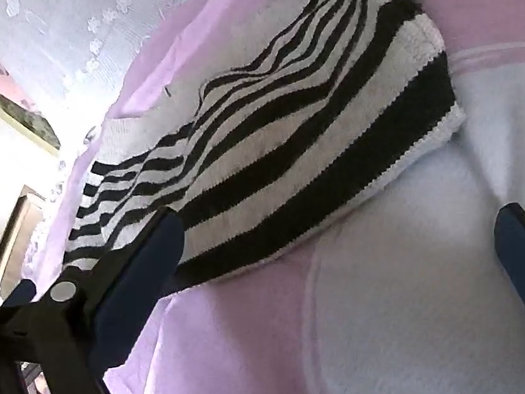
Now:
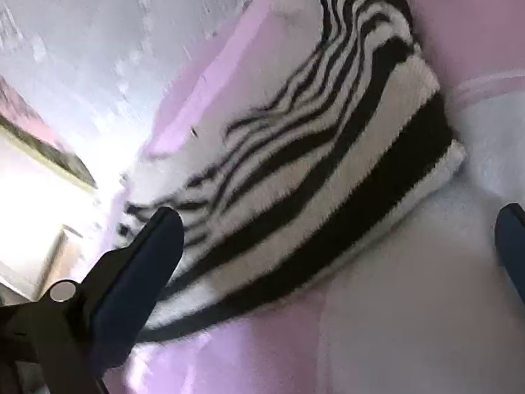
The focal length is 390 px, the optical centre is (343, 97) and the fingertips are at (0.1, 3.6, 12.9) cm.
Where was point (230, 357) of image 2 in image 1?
[202, 320]
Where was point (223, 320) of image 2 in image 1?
[197, 281]
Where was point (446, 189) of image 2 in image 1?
[444, 151]
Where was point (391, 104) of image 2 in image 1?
[397, 59]
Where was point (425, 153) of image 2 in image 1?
[428, 110]
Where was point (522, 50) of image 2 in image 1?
[520, 25]
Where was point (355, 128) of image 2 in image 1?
[354, 83]
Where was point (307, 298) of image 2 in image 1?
[292, 257]
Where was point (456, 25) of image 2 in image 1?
out of view
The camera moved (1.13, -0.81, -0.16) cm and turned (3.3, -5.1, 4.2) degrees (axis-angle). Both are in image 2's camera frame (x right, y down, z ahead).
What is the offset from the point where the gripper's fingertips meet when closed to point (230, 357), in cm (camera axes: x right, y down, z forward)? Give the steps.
Same point in image 1: (202, 320)
Lens distortion: too large to triangulate
Estimated depth: about 15.3 cm
Right of the camera: about -5.5 cm
Down from the camera: about 12.6 cm
Offset = (right, down, depth) - fingertips = (-5.5, 12.6, 15.3) - (0.1, 3.6, 12.9) = (-5.6, 9.0, 2.4) cm
Is that point where the fingertips would close? no
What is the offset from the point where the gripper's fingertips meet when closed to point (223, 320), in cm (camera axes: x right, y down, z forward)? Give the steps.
Same point in image 1: (197, 281)
Lens distortion: too large to triangulate
Estimated depth: about 17.0 cm
Right of the camera: about -6.2 cm
Down from the camera: about 11.5 cm
Offset = (right, down, depth) - fingertips = (-6.2, 11.5, 17.0) - (0.1, 3.6, 12.9) = (-6.3, 7.9, 4.1) cm
Is that point where the fingertips would close? no
